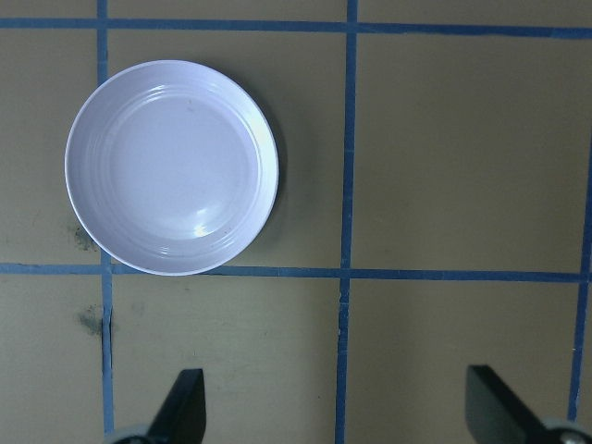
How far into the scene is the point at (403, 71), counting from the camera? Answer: Maybe 41.5 centimetres.
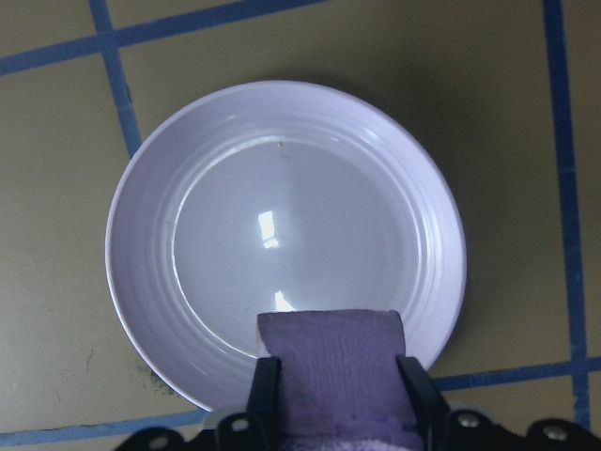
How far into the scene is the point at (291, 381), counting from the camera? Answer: Maybe 14.1 centimetres.
